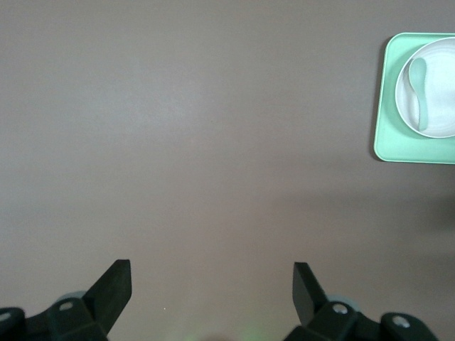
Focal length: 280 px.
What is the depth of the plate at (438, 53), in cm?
57.8
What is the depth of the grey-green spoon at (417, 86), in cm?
58.3
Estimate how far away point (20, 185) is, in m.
0.663
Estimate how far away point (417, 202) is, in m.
0.623
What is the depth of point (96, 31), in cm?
60.0
